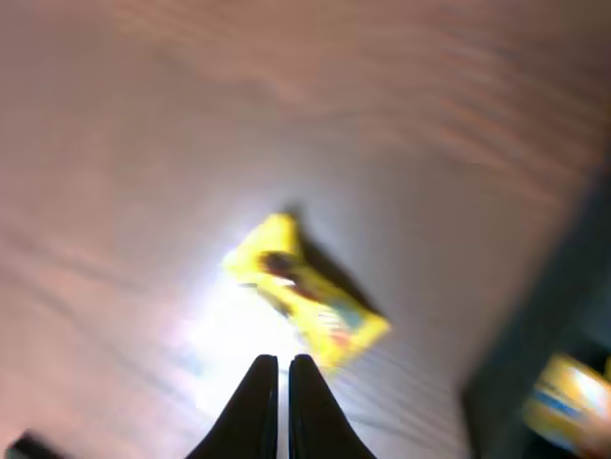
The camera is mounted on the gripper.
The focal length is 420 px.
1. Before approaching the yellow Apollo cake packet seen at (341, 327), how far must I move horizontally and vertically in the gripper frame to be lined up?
right: 4.1 centimeters / down: 10.8 centimeters
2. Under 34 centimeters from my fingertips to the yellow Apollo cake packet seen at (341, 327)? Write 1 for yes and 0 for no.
1
